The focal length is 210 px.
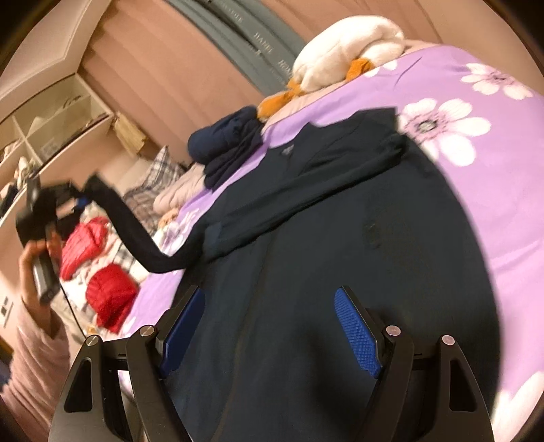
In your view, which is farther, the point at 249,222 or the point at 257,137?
the point at 257,137

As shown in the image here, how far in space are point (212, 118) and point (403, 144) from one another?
1.455 metres

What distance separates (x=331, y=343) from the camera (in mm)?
135

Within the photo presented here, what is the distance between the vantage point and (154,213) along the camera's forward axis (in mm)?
1117

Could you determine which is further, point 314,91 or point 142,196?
point 142,196

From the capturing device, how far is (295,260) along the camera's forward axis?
0.222m

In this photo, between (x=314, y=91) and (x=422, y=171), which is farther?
(x=314, y=91)

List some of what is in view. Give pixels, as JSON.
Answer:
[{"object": "sleeve", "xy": [135, 235]}]

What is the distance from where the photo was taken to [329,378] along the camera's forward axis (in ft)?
0.390

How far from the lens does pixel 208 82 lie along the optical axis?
110.2cm

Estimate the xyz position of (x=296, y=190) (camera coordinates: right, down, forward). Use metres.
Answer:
(0.040, -0.070, 0.330)

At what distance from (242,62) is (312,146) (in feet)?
3.569

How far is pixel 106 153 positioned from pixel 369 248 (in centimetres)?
200.7

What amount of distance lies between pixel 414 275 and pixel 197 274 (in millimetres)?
364

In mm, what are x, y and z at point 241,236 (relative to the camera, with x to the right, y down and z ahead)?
(-51, 5, 358)

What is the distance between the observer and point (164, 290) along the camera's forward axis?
1.663ft

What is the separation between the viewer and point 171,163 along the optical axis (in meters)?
1.332

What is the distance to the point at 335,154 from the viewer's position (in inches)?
12.26
